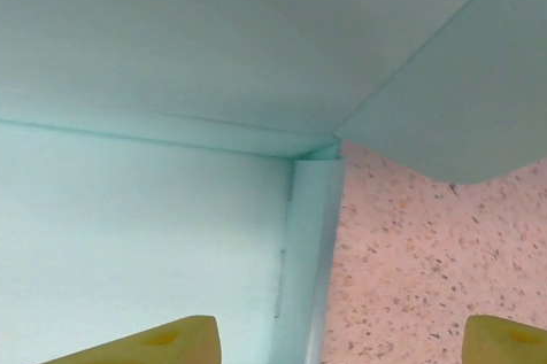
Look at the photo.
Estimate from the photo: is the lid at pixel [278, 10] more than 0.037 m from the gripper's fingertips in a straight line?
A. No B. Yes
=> B.
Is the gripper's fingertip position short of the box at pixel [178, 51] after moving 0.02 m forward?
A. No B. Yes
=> B.
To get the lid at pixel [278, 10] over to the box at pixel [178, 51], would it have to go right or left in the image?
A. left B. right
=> A.
